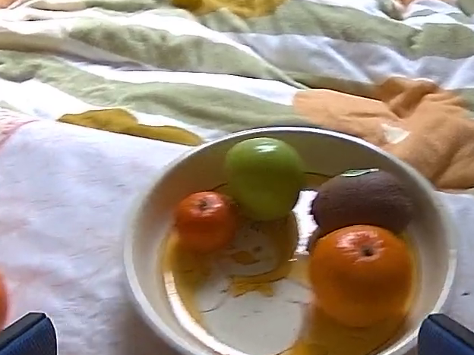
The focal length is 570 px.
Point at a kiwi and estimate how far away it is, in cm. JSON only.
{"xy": [363, 201], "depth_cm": 33.5}
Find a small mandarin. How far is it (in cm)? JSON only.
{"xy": [206, 220], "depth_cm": 34.4}
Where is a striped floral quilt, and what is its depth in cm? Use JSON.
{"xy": [301, 23], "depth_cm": 88.2}
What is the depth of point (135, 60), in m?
0.904
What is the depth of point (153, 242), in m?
0.355
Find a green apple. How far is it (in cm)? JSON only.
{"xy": [264, 178], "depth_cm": 35.3}
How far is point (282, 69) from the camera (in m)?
0.871
